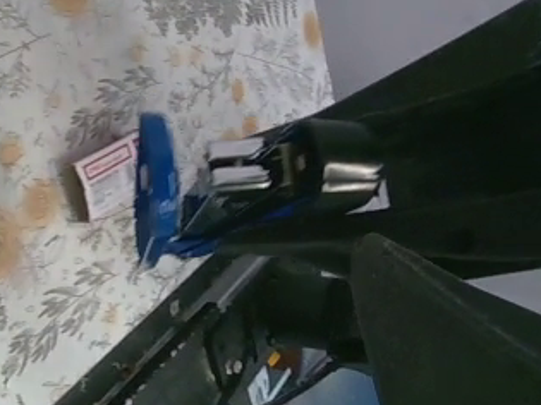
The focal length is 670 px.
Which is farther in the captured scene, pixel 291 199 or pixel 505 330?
pixel 291 199

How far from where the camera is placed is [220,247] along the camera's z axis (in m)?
0.24

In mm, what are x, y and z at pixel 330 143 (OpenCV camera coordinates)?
(17, -18, 203)

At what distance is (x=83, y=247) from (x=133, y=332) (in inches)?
3.70

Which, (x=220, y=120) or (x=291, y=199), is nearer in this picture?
(x=291, y=199)

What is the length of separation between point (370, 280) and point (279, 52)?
54.2cm

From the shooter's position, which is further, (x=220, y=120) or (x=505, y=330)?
(x=220, y=120)

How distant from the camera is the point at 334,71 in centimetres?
82.3

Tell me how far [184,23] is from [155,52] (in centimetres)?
4.9

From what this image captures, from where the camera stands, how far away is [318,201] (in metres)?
0.21

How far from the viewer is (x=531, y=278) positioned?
783 mm

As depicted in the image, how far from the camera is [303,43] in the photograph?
0.70 m

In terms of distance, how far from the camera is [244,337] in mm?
574

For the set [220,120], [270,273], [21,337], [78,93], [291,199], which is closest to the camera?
[291,199]

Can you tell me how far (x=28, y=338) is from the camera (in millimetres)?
377

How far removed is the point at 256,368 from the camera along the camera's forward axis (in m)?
0.59

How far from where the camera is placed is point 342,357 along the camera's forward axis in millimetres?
559

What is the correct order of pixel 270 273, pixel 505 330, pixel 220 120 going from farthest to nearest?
pixel 270 273, pixel 220 120, pixel 505 330

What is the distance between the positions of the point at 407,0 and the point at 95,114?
454mm

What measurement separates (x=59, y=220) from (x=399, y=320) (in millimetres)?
315

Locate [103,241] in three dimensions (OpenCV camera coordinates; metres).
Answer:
(-0.110, 0.026, 0.434)

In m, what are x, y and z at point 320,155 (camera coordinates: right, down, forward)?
(0.014, -0.014, 0.200)

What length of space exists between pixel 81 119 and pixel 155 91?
0.266 feet
